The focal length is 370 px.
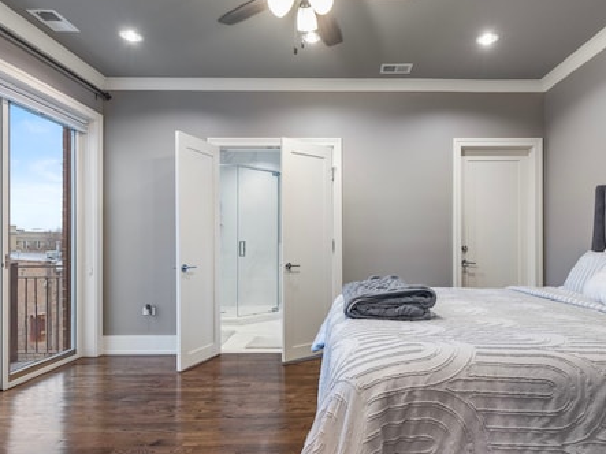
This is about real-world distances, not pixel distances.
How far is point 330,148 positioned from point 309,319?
1.69 metres

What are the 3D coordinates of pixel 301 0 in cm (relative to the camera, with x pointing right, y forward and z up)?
(1, 212, 124)

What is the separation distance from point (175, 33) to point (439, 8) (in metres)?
1.94

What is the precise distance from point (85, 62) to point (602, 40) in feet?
14.1

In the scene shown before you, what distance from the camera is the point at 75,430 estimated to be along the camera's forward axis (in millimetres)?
2219

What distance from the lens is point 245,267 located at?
5.74 metres

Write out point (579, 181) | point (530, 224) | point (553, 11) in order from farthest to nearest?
point (530, 224) → point (579, 181) → point (553, 11)

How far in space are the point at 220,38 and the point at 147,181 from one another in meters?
1.60

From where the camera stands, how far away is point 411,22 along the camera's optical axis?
8.83 ft

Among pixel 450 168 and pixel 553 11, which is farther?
pixel 450 168

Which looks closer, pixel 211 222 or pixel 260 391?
pixel 260 391

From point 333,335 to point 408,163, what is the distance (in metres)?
2.60

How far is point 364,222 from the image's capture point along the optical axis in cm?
370

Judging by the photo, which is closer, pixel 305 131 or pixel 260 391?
pixel 260 391

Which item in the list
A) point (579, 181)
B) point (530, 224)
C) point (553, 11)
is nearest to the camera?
point (553, 11)

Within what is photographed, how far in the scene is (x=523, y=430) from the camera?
3.11 feet

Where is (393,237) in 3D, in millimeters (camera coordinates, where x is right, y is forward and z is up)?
(925, 3674, -110)

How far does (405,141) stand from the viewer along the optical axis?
3.69m

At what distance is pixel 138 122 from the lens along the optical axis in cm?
389

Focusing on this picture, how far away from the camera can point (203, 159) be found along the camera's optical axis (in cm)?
362

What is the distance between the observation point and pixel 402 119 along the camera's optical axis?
3.69 meters

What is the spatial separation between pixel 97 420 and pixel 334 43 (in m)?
2.81

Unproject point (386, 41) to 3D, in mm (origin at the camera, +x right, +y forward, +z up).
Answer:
(676, 2967, 1460)
